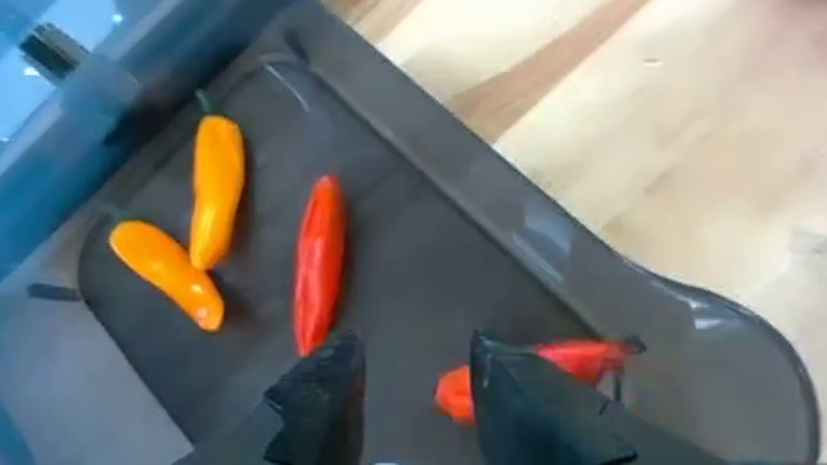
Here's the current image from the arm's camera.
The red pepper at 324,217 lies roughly 87 mm from the fingertips.
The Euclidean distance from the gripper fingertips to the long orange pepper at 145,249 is 122 mm.
